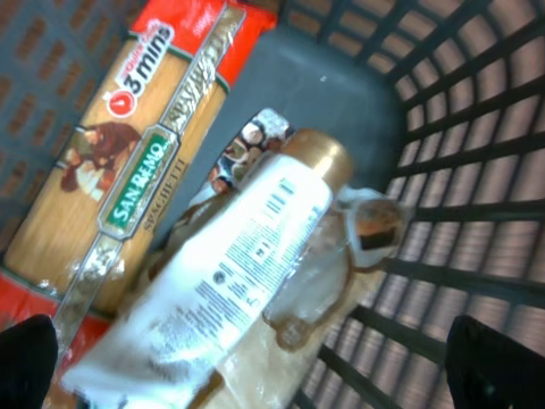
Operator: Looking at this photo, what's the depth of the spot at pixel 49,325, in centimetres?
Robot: 8.9 cm.
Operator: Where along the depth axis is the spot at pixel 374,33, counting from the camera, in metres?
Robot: 0.267 m.
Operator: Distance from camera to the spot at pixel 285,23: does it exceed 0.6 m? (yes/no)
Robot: No.
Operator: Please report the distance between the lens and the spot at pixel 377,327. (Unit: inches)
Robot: 8.8 in.
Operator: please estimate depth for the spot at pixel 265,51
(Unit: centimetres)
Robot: 30.2 cm.
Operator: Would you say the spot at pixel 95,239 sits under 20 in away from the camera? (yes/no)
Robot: Yes.
